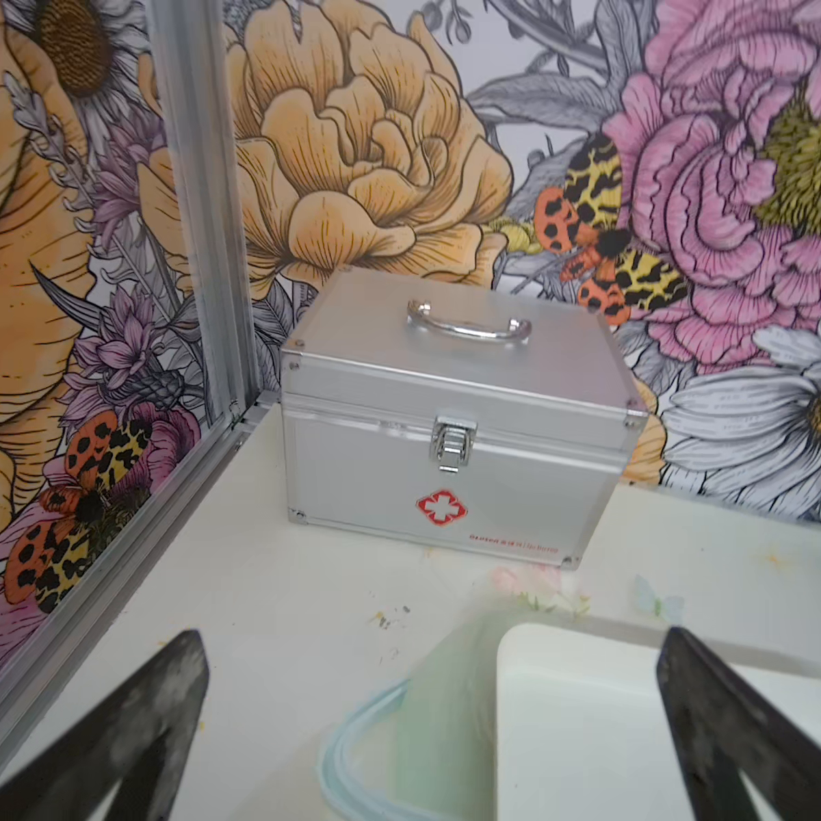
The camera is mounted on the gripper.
How far is the fingertip position from the silver case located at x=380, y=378 in inches? Just the number. 8.9
